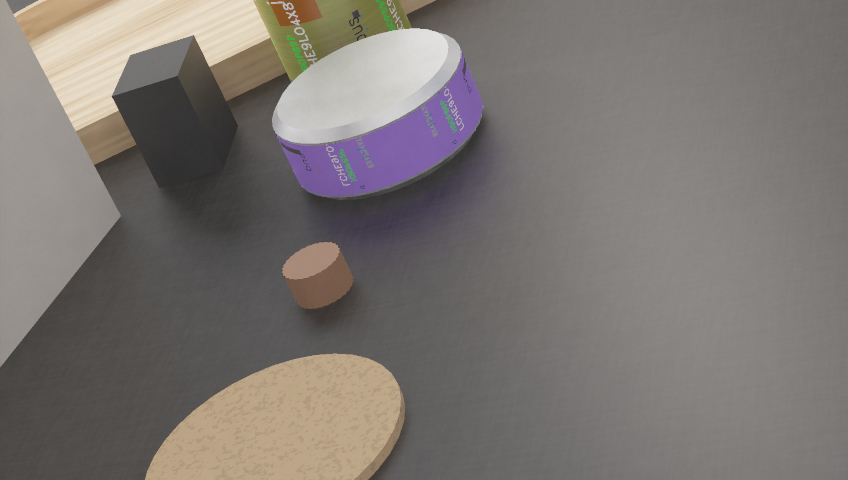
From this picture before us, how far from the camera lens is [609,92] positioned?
2.739ft

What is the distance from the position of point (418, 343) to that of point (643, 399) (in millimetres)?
107

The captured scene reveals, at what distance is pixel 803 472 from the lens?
59.4 centimetres

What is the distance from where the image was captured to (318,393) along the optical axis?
2.361ft

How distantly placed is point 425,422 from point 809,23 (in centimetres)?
25.2

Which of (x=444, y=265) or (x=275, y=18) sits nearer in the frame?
(x=444, y=265)

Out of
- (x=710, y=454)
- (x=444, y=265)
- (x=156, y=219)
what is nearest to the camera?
(x=710, y=454)

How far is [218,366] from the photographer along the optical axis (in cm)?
76.9

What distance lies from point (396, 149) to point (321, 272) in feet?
0.247

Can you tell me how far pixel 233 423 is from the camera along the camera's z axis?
0.724 metres

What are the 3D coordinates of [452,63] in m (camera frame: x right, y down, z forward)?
(0.012, -0.072, 0.835)

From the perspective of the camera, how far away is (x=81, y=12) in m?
1.137

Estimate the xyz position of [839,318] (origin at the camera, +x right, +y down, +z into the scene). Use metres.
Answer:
(0.132, 0.025, 0.650)

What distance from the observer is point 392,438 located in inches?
26.86

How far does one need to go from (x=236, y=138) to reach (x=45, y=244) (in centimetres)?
11.2

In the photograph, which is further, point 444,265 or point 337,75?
point 337,75

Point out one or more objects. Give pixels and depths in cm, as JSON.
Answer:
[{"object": "can", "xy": [378, 114], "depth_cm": 81.6}]

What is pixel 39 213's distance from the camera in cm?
86.3
